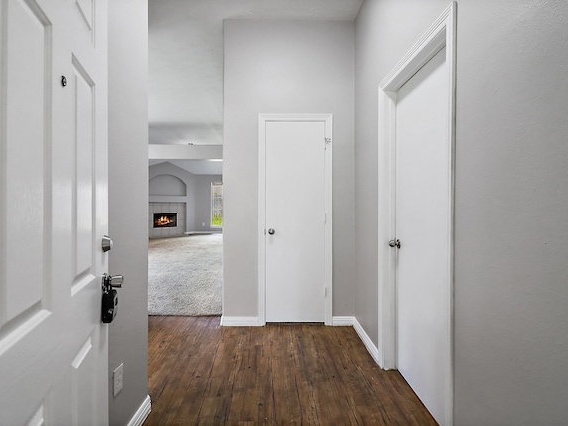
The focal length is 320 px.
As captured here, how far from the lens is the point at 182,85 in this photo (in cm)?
456

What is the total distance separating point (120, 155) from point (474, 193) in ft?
4.80

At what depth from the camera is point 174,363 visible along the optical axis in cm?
219

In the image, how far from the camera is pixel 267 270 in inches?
117

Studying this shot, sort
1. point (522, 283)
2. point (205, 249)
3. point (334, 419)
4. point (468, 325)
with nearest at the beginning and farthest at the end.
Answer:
point (522, 283) → point (468, 325) → point (334, 419) → point (205, 249)

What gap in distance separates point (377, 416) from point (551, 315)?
1106mm

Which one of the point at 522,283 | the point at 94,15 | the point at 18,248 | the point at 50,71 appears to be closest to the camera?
the point at 18,248

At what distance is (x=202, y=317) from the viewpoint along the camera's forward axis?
314cm

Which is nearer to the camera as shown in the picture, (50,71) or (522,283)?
(50,71)

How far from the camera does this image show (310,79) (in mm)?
2976

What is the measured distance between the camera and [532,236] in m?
0.99

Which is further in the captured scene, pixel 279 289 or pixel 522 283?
pixel 279 289

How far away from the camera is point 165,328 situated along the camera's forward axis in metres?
2.82

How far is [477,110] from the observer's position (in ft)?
4.08

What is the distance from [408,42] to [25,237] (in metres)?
2.04

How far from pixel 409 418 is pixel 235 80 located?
9.35 ft

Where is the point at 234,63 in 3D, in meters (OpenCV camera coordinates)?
(-0.47, -1.40, 2.93)

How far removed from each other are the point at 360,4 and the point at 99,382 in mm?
3175

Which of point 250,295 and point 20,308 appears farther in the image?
point 250,295

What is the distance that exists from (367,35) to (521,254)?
2.23 metres

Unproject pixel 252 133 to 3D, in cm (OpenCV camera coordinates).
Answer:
(-30, -75, 294)

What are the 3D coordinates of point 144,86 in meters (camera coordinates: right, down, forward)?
(-0.71, -0.64, 1.57)

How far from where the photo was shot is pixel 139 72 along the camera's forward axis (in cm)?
151
